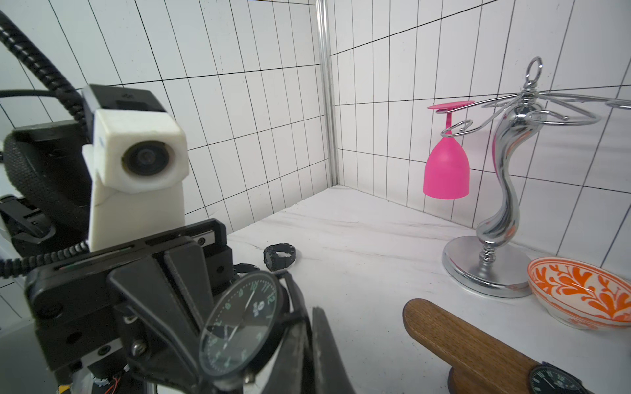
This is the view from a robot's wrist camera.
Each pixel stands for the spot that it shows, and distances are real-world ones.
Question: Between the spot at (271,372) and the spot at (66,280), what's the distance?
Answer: 115mm

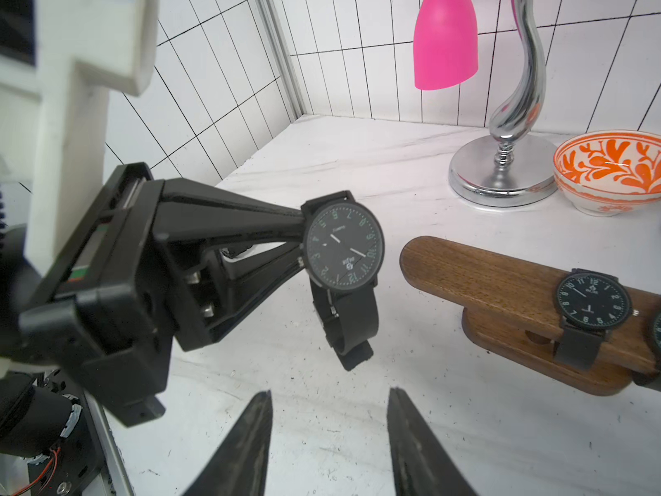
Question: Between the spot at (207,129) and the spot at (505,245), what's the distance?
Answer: 675mm

